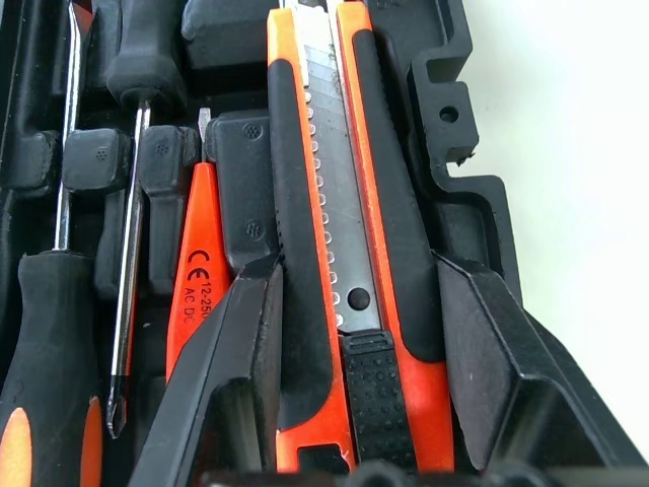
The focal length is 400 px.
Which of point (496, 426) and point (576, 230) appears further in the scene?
point (576, 230)

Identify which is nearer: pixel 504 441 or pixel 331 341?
pixel 504 441

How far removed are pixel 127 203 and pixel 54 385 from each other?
51mm

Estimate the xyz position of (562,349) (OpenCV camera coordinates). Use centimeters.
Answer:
(3.8, 1.7, 6.4)

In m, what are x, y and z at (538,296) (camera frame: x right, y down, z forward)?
(0.065, 0.016, 0.122)

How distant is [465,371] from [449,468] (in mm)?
24

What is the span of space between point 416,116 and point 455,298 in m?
0.05

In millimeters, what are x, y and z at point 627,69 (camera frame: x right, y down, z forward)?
(106, -62, 140)

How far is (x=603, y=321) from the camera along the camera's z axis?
0.392ft

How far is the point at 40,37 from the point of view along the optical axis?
133mm

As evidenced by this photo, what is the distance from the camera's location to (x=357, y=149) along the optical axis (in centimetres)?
11.2

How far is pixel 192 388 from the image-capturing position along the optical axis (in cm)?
6.0

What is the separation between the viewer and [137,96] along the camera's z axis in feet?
0.41

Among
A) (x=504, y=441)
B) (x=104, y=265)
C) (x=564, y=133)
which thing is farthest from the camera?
(x=564, y=133)

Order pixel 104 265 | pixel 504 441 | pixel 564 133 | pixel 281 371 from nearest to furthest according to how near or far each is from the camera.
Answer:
1. pixel 504 441
2. pixel 281 371
3. pixel 104 265
4. pixel 564 133

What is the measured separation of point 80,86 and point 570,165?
164mm

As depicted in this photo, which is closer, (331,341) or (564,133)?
(331,341)

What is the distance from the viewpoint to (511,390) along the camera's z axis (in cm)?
6.1

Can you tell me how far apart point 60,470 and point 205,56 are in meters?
0.12

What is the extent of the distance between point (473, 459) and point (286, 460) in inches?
1.55

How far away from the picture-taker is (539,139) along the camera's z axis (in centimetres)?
13.6

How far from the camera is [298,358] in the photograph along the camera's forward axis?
9.3cm

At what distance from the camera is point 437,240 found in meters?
0.10
